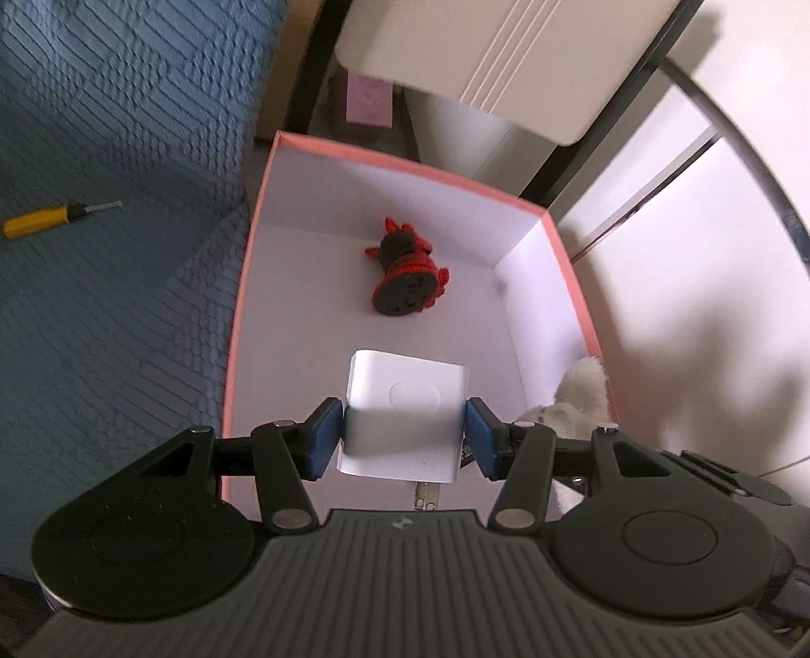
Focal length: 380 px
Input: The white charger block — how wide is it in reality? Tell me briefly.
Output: Measured across, the white charger block comes to 1.8 inches.
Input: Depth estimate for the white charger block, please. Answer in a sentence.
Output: The distance between the lens and the white charger block is 5.4 inches.
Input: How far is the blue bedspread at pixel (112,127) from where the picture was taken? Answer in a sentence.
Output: The blue bedspread has a depth from the camera of 9.1 inches.
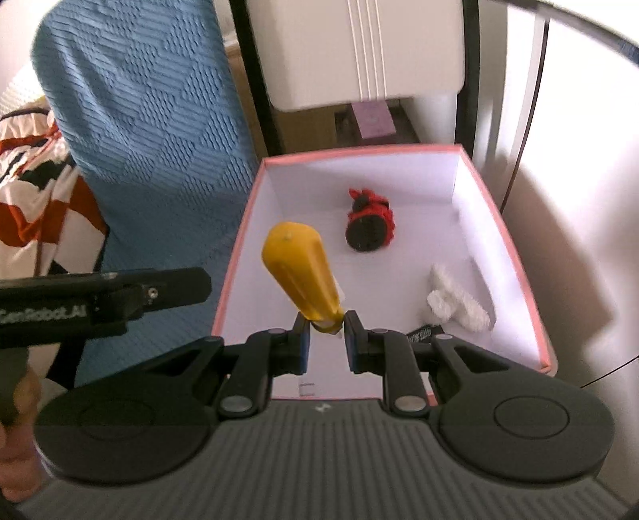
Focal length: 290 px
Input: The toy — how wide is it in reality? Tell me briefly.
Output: Measured across, the toy comes to 2.7 inches.
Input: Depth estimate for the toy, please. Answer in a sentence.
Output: The distance between the lens and the toy is 16.0 inches.
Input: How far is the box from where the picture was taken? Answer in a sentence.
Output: The box has a depth from the camera of 13.0 inches.
